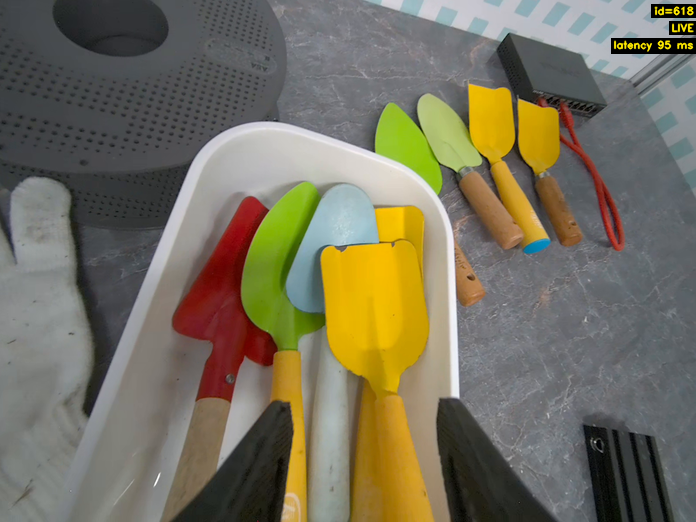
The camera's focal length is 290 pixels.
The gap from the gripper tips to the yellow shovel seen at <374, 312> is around 97 mm.
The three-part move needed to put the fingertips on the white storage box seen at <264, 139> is 58 mm left, 65 mm up and 124 mm forward.
